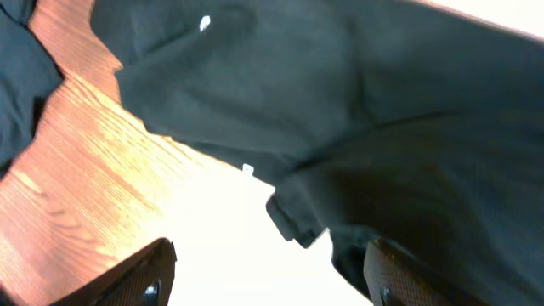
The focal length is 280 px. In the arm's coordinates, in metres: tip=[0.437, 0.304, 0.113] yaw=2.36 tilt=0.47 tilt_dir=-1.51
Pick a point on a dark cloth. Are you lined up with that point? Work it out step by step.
Dark cloth: at (372, 97)
Where the gripper would land: (322, 186)
Gap right in the picture ≈ 0.029 m
Gap up in the picture ≈ 0.060 m
Picture right, in the arm's axes = (cos(yaw), sin(yaw)) = (cos(2.36), sin(2.36)) = (-0.710, 0.704)
Picture up, in the arm's axes = (-sin(yaw), cos(yaw)) = (-0.704, -0.710)
Move = gap right × picture right + gap up × picture up = 0.029 × (-0.710, 0.704) + 0.060 × (-0.704, -0.710) = (-0.063, -0.022) m
Goal = tip + move = (0.437, 0.304) + (-0.063, -0.022) = (0.374, 0.282) m
Distance to move = √((-0.063)² + (-0.022)²) = 0.067 m
Lined up (within 0.02 m)? 0.067 ≥ 0.02, so no
